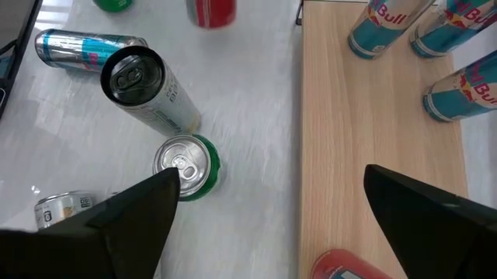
Question: To tow the wooden board at (368, 126) further from the centre of the photo, which side of it should the rope be tied to, left or right?
Answer: right

Question: If you index the photo as a matrix with rows counted from the top, does the red soda can at (211, 12) sit in an earlier row than the green soda can at (187, 153)?
Answer: yes

